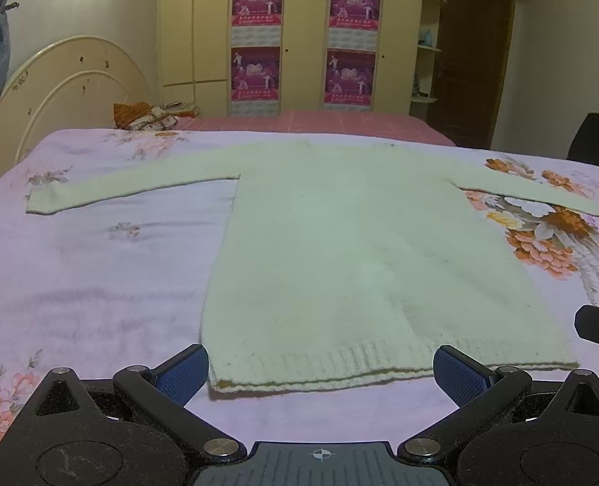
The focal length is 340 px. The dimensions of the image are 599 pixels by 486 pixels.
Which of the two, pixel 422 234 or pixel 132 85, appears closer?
pixel 422 234

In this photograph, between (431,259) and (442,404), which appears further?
(431,259)

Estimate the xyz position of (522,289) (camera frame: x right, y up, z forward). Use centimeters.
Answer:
(24.0, -4.8, 31.2)

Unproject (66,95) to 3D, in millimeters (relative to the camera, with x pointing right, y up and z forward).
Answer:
(-1169, 746, 1294)

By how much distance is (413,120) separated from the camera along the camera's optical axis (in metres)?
2.252

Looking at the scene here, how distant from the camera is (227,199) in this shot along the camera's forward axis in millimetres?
482

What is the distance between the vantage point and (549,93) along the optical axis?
8.119 feet

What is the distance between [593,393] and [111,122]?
2.285 metres

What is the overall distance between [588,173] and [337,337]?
37.35 inches

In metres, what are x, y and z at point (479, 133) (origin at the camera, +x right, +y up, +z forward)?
(2.054, 1.303, 3.435)

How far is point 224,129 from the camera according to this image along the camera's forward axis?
2054 mm

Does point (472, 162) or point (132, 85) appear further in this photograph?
point (132, 85)

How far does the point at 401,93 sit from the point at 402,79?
135 millimetres

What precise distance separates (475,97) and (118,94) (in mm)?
3445

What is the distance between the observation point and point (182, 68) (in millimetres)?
2580

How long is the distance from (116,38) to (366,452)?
8.303 ft

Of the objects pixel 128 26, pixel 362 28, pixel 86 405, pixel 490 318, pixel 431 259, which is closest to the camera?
pixel 86 405

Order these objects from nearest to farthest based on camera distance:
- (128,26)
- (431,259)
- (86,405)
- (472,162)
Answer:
1. (86,405)
2. (431,259)
3. (472,162)
4. (128,26)

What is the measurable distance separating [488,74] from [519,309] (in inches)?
151.55

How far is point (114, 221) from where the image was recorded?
17.42 inches

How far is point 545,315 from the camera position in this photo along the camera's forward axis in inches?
10.89

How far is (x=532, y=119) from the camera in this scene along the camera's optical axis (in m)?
2.813

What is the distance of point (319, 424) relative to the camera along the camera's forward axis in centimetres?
20.9
